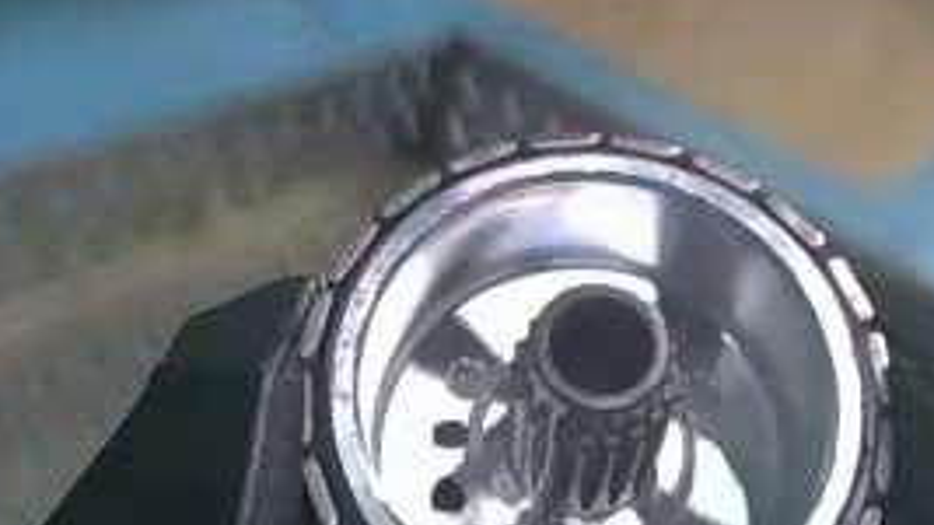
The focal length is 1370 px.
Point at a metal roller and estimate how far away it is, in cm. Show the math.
Pixel: (596, 365)
Opposite edges: (309, 450), (883, 429)
Apparent span = √((883 - 309)² + (450 - 429)²) = 574 px
True span ≈ 3.6 cm
Distance from the camera = focal length · true span / apparent span = 1370 · 3.6 / 574 = 8.6 cm
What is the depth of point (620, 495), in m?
0.088
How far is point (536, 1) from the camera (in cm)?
53.8
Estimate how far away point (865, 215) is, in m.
0.436
